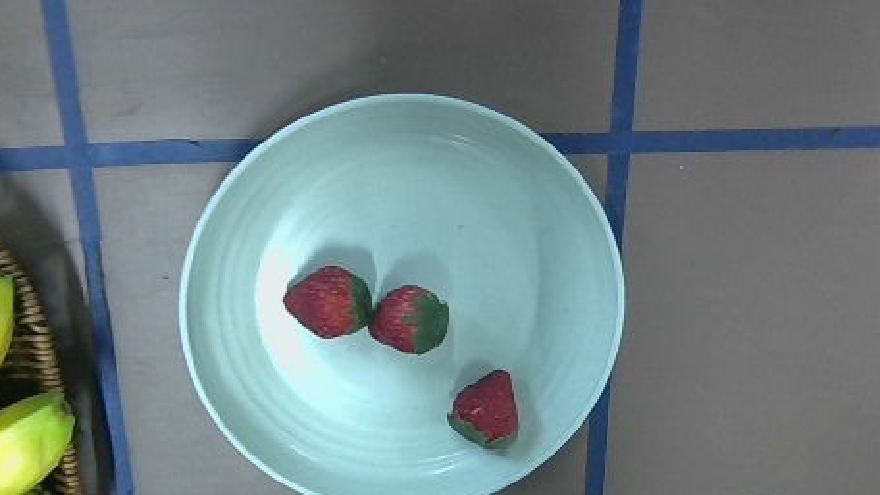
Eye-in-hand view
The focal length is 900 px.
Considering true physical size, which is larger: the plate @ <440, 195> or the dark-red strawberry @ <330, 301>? The plate.
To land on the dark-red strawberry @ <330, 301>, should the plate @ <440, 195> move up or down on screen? Down.
